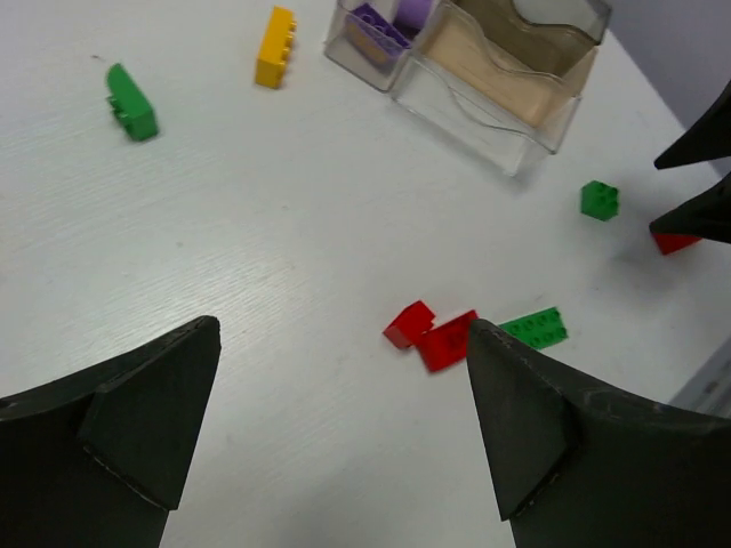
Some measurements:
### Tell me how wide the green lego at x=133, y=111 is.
That'd be about 1.1 in.

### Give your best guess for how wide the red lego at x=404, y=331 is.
0.9 in or so.

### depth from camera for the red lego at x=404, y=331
Close to 13.7 in.

